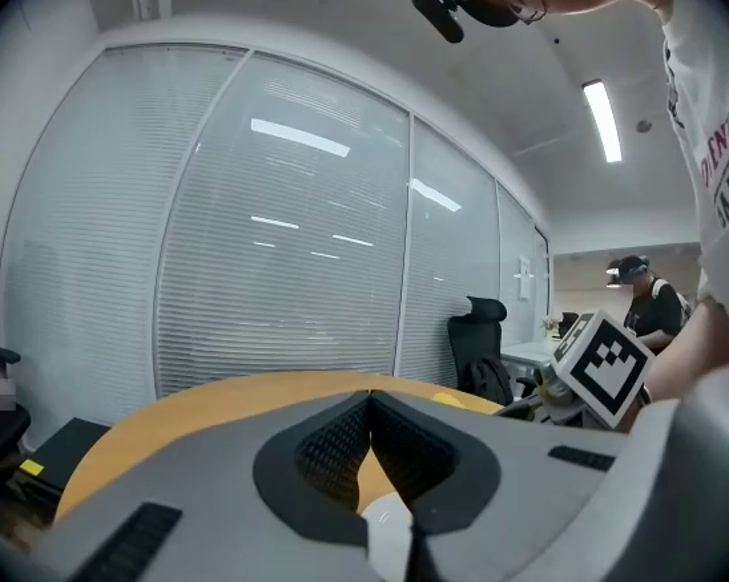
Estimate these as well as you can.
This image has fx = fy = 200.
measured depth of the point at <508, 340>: 1.662 m
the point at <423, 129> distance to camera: 1.170 m
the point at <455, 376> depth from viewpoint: 1.238 m
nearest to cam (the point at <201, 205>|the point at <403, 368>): The point at <201, 205>
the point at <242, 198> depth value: 0.689 m
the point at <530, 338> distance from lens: 1.995 m
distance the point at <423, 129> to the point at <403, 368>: 1.593 m
